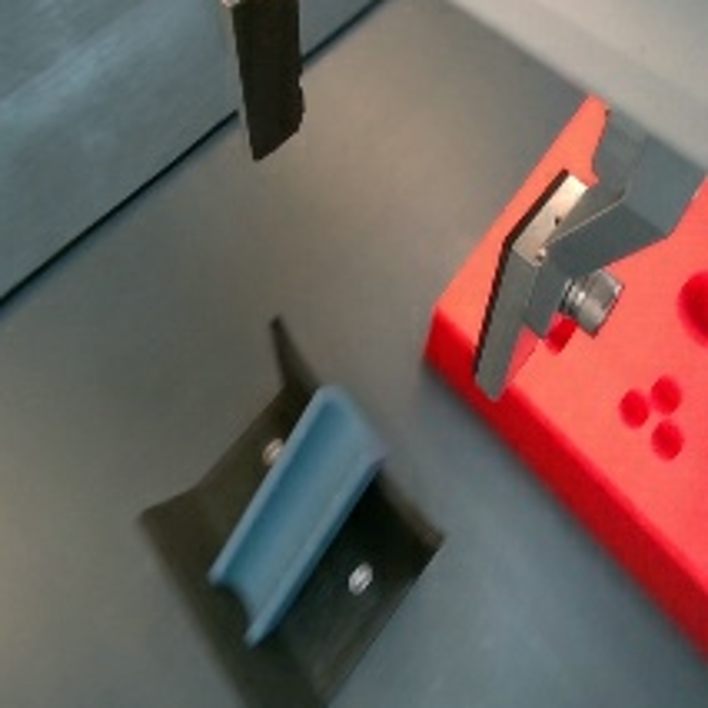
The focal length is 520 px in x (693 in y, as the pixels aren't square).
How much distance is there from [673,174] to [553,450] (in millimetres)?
229

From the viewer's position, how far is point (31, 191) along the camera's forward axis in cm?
34.9

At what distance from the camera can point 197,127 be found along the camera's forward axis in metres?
0.40

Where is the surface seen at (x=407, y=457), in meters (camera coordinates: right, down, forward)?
(0.033, 0.048, 0.328)

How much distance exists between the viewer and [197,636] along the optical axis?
11.50 inches

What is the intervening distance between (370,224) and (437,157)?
7.2cm

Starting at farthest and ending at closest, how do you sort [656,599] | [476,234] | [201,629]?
[476,234] → [656,599] → [201,629]

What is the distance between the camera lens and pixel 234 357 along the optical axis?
0.35 m

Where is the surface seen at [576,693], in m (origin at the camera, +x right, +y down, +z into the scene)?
(0.122, 0.139, 0.287)

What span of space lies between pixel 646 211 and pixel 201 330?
30.7 centimetres

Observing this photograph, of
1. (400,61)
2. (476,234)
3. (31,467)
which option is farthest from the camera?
(400,61)

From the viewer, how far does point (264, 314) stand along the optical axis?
0.36 meters

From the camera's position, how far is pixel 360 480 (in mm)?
245

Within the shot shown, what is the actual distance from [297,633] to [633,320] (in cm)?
23.6

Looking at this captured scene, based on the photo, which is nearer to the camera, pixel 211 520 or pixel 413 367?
pixel 211 520

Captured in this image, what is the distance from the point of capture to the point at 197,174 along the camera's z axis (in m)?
0.40

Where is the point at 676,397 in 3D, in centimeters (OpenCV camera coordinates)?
(18.2, 1.8, 29.3)

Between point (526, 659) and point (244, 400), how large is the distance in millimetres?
203

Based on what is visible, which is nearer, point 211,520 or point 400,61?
point 211,520

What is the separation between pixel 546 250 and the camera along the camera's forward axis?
0.338 ft

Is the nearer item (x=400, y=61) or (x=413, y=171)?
(x=413, y=171)

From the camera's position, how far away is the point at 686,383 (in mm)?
293

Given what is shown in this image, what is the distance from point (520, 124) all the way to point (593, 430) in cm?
21.8
